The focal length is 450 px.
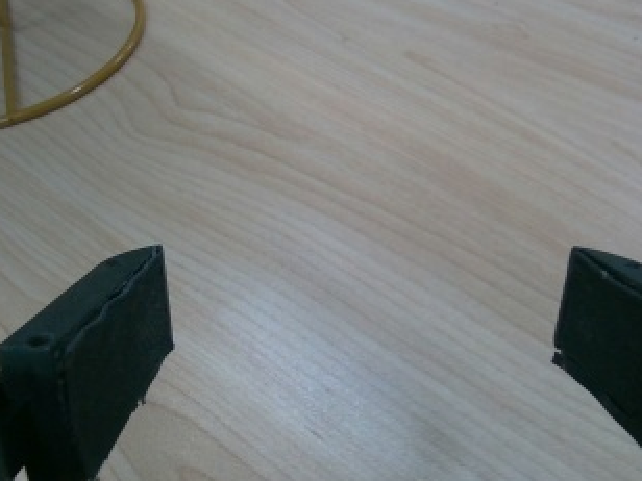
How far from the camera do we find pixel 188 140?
0.706ft

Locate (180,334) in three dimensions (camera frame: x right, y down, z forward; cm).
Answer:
(-5.1, 3.4, 16.5)

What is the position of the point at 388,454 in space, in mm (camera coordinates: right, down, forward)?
(22, 68, 144)

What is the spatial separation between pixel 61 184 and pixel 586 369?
20.9 centimetres

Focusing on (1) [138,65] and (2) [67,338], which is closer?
(2) [67,338]

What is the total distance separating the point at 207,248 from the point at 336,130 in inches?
3.38

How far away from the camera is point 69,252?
183 millimetres

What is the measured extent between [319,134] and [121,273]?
0.505 feet

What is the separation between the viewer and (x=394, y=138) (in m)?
0.217

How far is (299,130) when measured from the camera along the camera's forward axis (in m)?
0.219

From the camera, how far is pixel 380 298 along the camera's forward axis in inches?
6.79

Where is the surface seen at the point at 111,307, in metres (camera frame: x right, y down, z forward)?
(-0.033, 0.010, 0.071)

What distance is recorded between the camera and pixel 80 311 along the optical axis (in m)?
0.067

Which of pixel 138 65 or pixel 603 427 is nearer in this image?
pixel 603 427

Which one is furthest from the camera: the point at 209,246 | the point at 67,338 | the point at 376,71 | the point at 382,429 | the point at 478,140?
the point at 376,71

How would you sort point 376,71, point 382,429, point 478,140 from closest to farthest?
1. point 382,429
2. point 478,140
3. point 376,71

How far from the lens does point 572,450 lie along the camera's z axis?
0.145m

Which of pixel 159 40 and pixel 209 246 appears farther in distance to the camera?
pixel 159 40

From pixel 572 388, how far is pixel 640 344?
0.097 meters

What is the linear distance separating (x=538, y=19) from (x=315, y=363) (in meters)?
0.247

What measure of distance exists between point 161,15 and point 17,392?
0.873ft

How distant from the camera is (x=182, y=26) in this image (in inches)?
10.36

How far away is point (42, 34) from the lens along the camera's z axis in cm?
25.8
